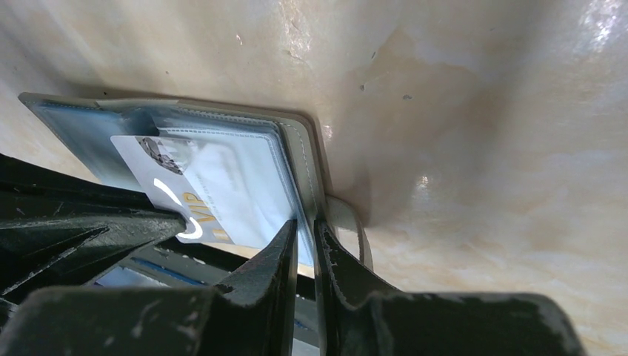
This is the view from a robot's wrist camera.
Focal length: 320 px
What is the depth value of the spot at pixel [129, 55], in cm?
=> about 12.2 cm
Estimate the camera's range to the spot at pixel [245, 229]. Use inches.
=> about 6.6 in
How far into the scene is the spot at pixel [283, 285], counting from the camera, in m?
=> about 0.087 m
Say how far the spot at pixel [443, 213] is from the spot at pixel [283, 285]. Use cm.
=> about 6.5 cm
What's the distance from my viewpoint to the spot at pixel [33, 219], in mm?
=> about 131 mm
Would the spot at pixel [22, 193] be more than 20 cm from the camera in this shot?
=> no
